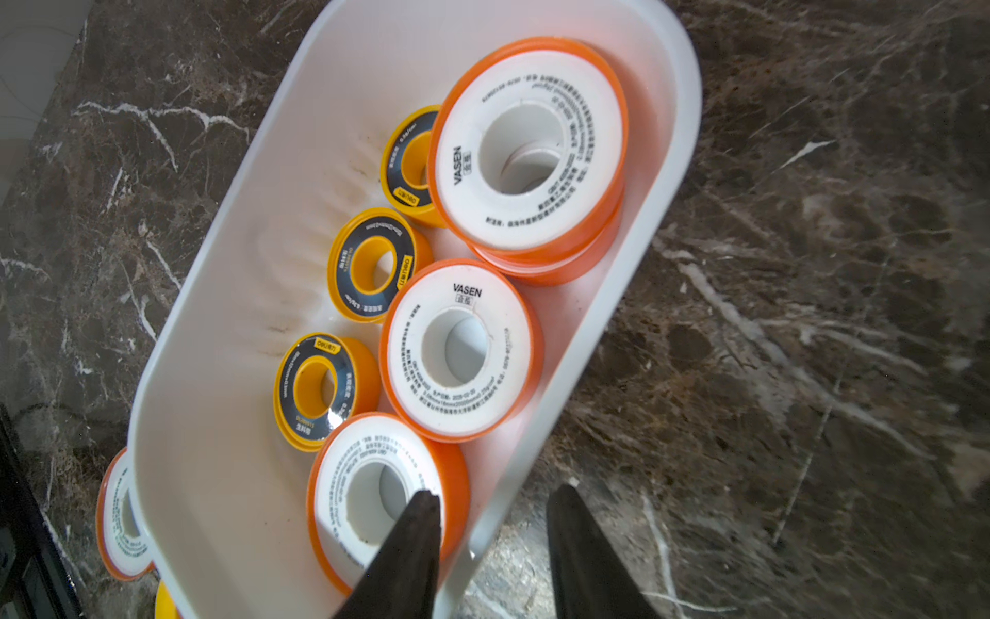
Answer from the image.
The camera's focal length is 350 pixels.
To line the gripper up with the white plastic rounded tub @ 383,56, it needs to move 55 millimeters to the left.
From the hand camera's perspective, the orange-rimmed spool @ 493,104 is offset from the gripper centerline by 93 millimeters up.
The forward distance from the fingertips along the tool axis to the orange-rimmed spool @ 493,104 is 83 millimeters.
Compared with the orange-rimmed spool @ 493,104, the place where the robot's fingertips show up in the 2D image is lower.
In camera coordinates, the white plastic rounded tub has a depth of 168 millimeters.
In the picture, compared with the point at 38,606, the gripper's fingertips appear higher.
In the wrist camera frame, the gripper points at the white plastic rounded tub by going up.
